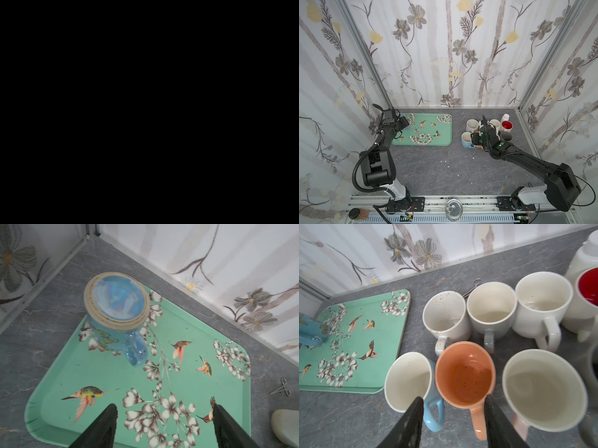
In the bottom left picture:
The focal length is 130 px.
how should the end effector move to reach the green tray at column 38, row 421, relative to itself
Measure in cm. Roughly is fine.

18 left; 9 down; 5 forward

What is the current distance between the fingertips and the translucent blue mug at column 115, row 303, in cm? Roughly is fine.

13

